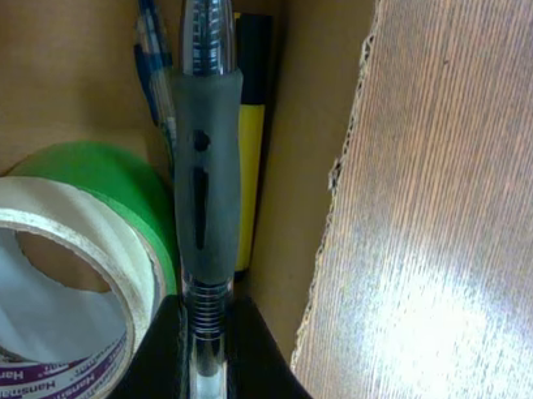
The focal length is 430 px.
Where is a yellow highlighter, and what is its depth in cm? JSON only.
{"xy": [253, 29], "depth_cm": 16.4}
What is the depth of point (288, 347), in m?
0.131
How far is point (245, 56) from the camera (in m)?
0.163
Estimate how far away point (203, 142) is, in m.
0.075
